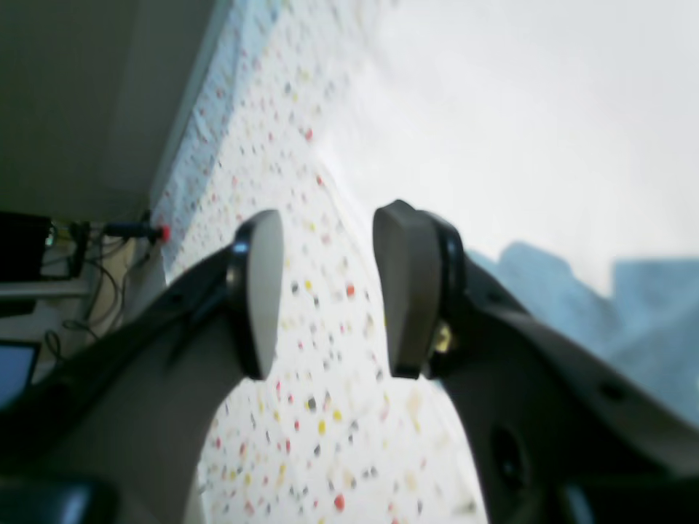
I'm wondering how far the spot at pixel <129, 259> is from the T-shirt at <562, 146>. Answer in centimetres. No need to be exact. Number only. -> 97
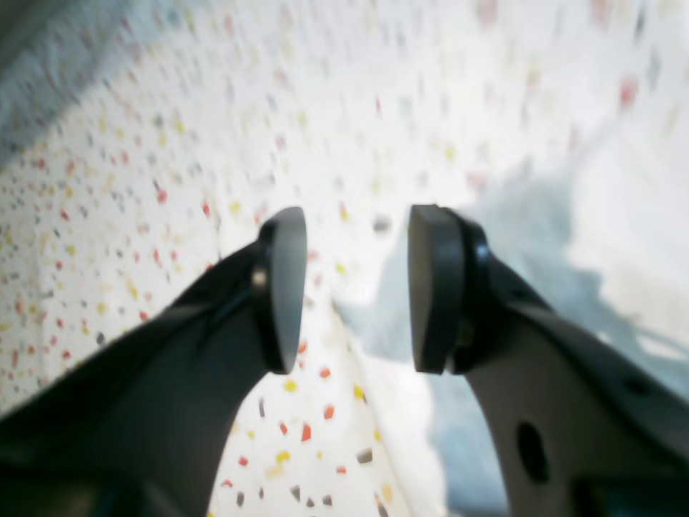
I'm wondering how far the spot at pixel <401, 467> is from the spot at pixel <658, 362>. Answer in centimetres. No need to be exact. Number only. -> 14
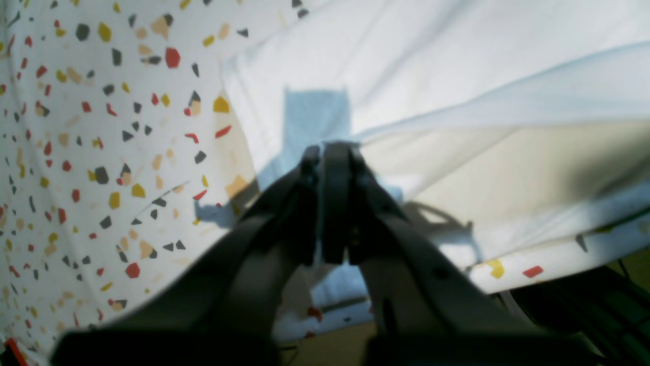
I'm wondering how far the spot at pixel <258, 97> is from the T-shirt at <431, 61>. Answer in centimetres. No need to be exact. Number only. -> 11
